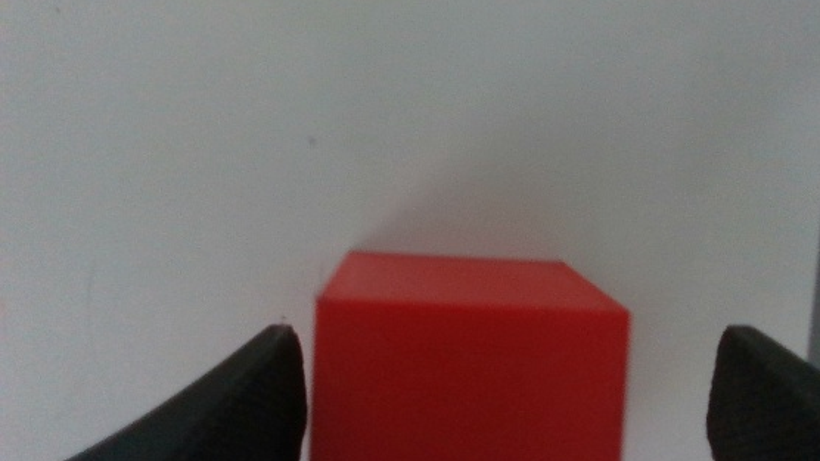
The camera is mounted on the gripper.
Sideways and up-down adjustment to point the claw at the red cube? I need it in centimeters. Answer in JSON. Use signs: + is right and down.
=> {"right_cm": -0.5, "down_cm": -0.7}
